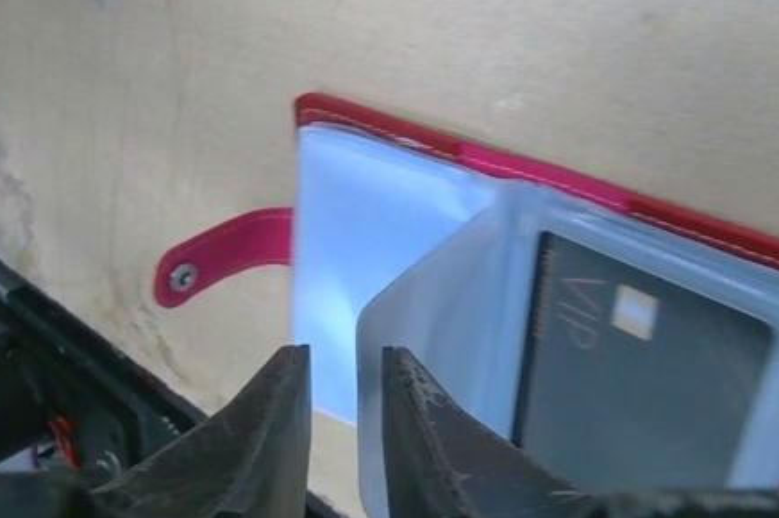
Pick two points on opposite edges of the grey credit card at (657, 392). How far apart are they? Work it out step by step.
Real span ≈ 5.0 cm
Edges: (526, 346), (745, 424)
Span in pixels = √((745 - 526)² + (424 - 346)²) = 232 px
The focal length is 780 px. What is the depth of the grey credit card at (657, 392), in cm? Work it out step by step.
Depth = focal length × real span / span in pixels = 780 × 5.0 / 232 = 16.8 cm
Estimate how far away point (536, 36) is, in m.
0.172
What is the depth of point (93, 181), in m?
0.338
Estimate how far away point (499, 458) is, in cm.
8.7
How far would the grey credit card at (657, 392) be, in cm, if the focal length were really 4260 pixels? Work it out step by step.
Depth = focal length × real span / span in pixels = 4260 × 5.0 / 232 = 91.8 cm
